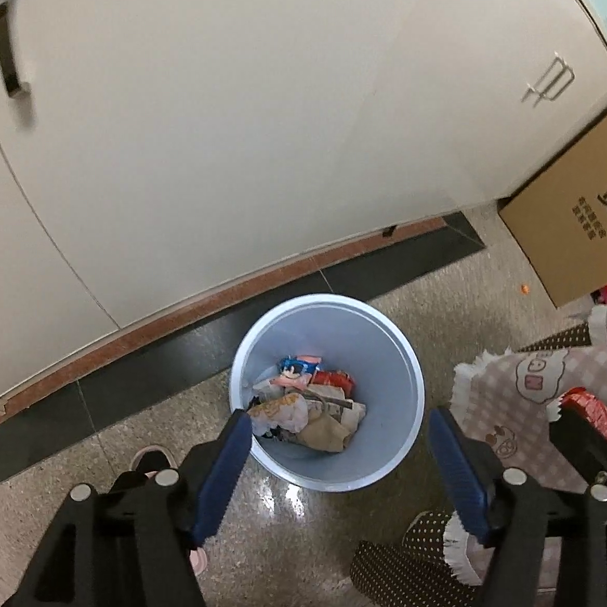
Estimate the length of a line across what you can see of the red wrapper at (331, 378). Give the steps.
Physical span ≈ 7.3 cm
Edges: (316, 372), (353, 388)
Apparent span = √((353 - 316)² + (388 - 372)²) = 40 px
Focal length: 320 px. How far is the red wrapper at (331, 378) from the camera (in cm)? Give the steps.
Depth = focal length × physical span / apparent span = 320 × 7.3 / 40 = 58.4 cm
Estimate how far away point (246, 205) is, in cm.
38.8
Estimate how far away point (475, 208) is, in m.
1.01
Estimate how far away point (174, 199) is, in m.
0.30
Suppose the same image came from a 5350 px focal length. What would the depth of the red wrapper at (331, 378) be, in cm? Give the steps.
Depth = focal length × physical span / apparent span = 5350 × 7.3 / 40 = 976.4 cm
